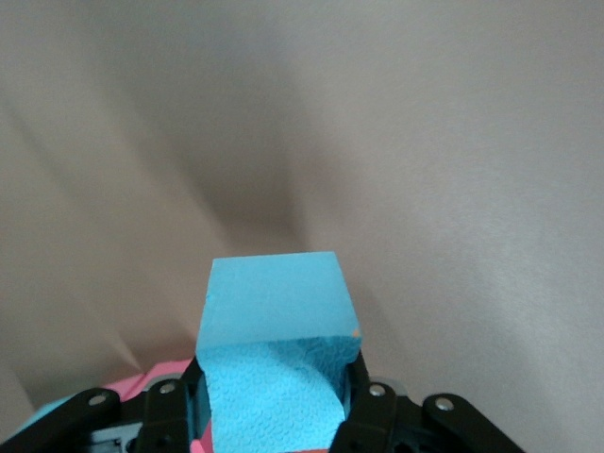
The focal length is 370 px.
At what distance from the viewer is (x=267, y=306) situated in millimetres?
137

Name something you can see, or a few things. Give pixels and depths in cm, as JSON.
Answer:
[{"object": "light blue block", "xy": [274, 316], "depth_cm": 13.1}]

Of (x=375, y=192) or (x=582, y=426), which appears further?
(x=582, y=426)

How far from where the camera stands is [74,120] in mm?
269

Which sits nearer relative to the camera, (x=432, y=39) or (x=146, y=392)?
(x=146, y=392)

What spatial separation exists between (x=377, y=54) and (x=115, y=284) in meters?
0.269

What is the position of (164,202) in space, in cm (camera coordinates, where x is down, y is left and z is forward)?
(-2.1, 10.6, 27.6)

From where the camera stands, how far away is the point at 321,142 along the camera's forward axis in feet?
0.793

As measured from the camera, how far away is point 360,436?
87 millimetres

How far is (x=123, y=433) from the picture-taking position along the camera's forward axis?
4.08 inches

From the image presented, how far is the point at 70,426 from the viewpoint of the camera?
95 mm

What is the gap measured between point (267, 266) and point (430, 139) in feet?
0.451

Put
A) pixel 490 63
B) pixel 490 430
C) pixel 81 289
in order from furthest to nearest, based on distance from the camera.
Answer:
1. pixel 81 289
2. pixel 490 63
3. pixel 490 430

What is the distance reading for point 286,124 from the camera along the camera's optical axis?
242 mm

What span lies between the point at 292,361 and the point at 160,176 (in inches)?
7.73

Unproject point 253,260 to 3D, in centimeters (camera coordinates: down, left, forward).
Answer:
(1.4, 2.3, 16.6)

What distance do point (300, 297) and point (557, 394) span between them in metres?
0.241

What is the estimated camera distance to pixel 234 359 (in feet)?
0.400
